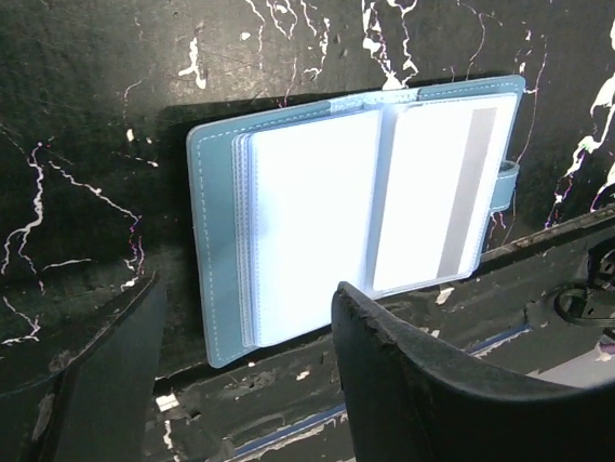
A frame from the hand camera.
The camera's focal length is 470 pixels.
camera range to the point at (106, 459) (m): 0.088
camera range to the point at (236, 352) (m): 0.198
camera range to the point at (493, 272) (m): 0.294
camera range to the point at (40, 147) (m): 0.138
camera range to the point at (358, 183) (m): 0.189
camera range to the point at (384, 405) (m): 0.092
